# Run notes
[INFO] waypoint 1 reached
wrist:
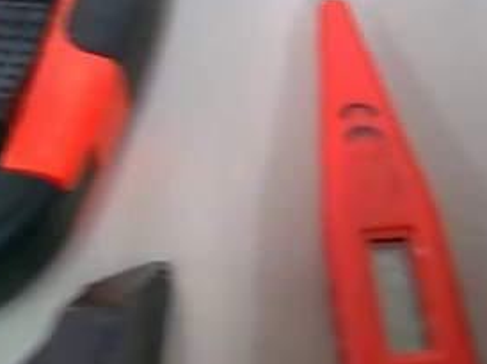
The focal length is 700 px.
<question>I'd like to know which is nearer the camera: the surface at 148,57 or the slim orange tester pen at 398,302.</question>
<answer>The slim orange tester pen at 398,302, I think.</answer>
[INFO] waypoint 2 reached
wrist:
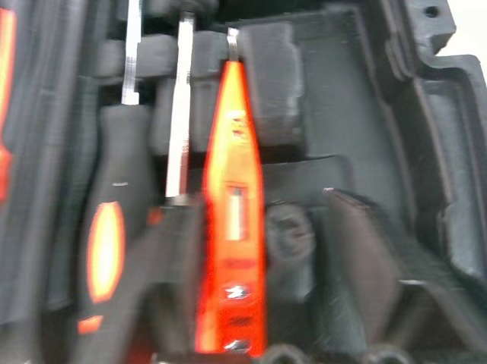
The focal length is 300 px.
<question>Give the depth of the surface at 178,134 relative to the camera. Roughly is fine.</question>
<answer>That's 11 centimetres.</answer>
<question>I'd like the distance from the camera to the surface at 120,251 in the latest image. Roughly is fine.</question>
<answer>Estimated at 9 centimetres.</answer>
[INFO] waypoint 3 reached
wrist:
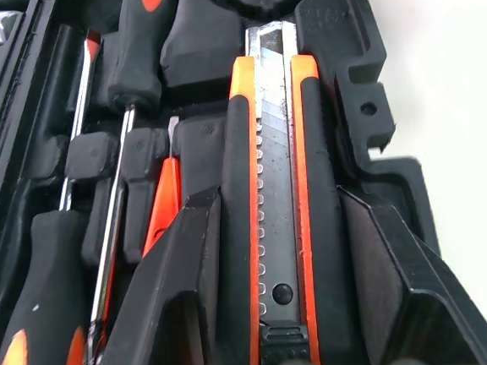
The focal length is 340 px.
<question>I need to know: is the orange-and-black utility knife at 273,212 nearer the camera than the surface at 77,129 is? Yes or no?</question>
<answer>yes</answer>
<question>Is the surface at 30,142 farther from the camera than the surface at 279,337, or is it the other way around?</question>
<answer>That would be the surface at 30,142.</answer>
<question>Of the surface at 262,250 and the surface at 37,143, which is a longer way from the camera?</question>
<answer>Probably the surface at 37,143.</answer>
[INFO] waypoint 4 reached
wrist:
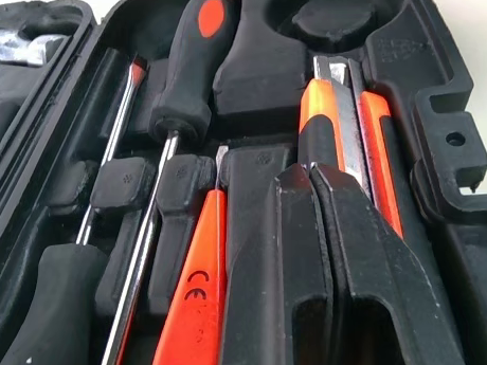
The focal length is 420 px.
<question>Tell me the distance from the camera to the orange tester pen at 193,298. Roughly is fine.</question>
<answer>10 centimetres or so.</answer>
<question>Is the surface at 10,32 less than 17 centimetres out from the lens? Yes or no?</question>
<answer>no</answer>
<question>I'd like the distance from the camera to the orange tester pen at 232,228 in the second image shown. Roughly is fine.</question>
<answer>Somewhere near 9 centimetres.</answer>
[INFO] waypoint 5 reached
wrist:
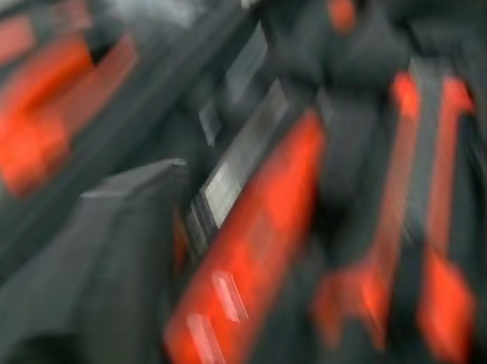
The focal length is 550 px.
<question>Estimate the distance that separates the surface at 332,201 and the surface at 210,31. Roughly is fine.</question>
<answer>Estimated: 12 centimetres.</answer>
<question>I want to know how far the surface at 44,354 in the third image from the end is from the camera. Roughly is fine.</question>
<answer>I'd say 10 centimetres.</answer>
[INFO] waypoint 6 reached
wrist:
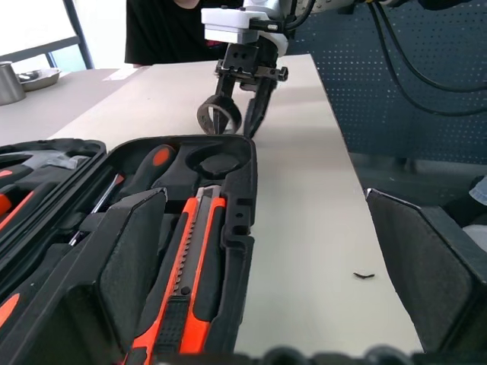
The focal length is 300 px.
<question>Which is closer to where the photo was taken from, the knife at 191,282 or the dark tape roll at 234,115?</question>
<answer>Pretty sure it's the knife.</answer>
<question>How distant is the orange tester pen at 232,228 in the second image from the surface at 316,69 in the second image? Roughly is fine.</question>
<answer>Straight line: 8 centimetres.</answer>
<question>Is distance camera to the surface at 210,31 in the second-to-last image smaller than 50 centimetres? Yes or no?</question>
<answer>yes</answer>
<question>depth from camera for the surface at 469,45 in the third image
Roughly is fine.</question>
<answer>About 13 centimetres from the camera.</answer>
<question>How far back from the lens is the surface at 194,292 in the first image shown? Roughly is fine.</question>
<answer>Maybe 10 centimetres.</answer>
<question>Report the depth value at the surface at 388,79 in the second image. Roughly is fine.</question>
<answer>It's 11 centimetres away.</answer>
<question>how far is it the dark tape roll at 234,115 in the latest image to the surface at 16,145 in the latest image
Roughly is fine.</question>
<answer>Around 23 centimetres, point to point.</answer>
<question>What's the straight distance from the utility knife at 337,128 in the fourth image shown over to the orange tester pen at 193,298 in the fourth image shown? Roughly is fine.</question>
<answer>About 6 centimetres.</answer>
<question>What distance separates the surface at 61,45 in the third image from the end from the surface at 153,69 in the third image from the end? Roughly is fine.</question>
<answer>It's about 4 centimetres.</answer>
